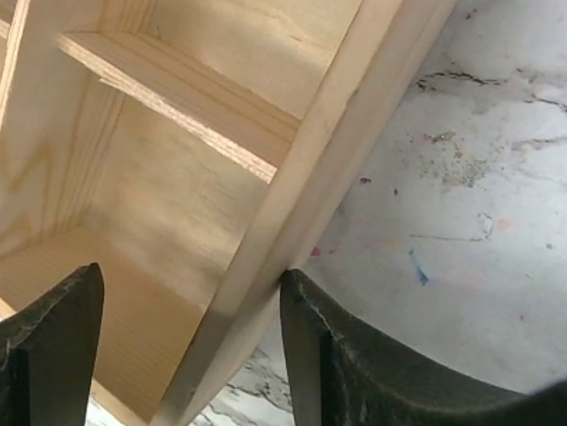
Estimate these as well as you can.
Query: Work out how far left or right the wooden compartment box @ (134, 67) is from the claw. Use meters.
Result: 0.013 meters left
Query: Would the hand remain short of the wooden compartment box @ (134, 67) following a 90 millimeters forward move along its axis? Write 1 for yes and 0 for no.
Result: 0
